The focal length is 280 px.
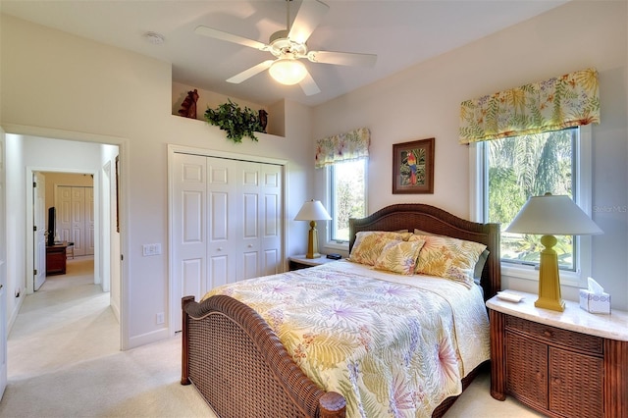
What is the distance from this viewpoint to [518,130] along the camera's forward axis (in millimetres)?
2375

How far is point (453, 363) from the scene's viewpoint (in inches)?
69.4

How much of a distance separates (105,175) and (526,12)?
19.0 feet

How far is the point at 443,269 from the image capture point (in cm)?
241

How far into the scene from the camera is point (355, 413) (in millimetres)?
1152

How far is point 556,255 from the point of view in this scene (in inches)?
78.4

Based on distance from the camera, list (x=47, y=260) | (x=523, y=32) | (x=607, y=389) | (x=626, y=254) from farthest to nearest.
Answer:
1. (x=47, y=260)
2. (x=523, y=32)
3. (x=626, y=254)
4. (x=607, y=389)

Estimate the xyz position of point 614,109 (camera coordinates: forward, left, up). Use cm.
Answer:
(200, -215, 71)

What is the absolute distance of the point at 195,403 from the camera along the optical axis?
79.3 inches

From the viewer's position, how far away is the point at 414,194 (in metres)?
3.21

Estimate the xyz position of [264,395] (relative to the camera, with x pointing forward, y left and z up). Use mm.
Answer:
(1419, 251, -947)

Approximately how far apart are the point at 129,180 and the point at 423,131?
3.13m

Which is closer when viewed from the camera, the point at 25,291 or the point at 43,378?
the point at 43,378

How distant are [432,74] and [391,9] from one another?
105cm

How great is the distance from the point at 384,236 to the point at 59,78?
3.38m

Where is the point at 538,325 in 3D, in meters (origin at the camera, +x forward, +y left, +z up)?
(1.88, -1.51, -0.78)

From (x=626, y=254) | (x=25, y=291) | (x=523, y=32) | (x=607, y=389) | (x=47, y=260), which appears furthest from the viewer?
(x=47, y=260)

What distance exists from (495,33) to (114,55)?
360 centimetres

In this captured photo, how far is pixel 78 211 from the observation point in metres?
8.18

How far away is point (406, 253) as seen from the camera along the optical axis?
262cm

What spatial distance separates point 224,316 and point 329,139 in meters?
2.95

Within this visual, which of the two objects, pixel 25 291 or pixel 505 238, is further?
pixel 25 291

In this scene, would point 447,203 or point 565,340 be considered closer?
point 565,340
